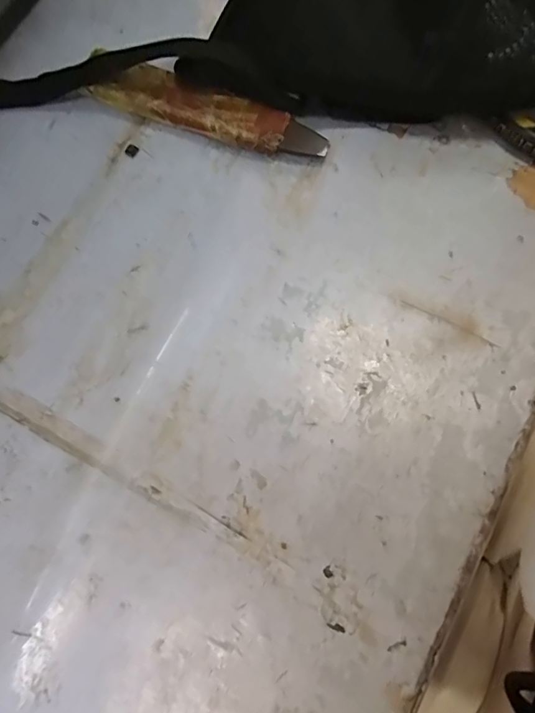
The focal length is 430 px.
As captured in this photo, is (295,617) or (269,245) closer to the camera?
(295,617)

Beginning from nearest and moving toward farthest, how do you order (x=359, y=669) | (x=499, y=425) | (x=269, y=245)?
(x=359, y=669) < (x=499, y=425) < (x=269, y=245)

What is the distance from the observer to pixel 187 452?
26.5cm

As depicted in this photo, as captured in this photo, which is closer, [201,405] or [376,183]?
[201,405]

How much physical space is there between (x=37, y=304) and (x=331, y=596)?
0.857 ft

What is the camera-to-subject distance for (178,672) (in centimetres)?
23.8

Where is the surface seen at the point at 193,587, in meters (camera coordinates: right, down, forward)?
(-0.043, 0.133, 0.248)

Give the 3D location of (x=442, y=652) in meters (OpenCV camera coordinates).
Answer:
(0.146, 0.247, 0.359)

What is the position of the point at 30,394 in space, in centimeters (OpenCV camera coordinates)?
(-15.2, 2.4, 27.6)

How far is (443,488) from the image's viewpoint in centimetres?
25.8

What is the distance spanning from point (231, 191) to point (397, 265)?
5.04 inches

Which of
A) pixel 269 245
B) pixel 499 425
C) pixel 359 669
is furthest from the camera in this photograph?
pixel 269 245

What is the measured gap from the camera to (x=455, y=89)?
296 millimetres

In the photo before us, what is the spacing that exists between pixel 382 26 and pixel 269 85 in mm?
81

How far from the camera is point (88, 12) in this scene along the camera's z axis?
1.128 feet

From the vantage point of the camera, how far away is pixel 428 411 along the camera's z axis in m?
0.268

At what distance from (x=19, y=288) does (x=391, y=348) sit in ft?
0.827

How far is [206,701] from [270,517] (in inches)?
3.96

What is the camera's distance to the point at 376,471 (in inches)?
10.31

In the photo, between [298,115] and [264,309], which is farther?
[298,115]

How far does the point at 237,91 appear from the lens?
0.305 meters

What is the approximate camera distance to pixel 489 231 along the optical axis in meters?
0.296
